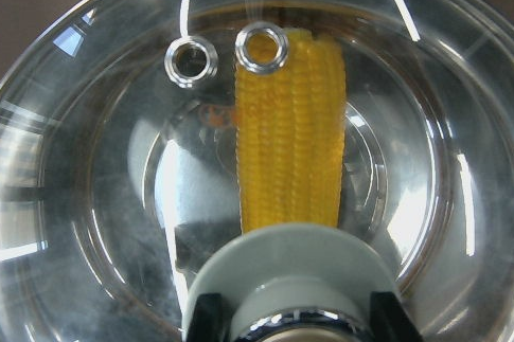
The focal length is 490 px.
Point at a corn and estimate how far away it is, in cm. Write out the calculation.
Position in the image: (288, 109)
Edge pixels: (237, 131), (343, 131)
Size in pixels = 343 - 237 = 106 px
Physical size: about 4.7 cm
Depth = focal length * physical size / size in pixels = 490 * 4.7 / 106 = 21.7 cm
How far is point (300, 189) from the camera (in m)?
0.215
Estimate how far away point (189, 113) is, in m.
0.226
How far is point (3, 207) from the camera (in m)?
0.178
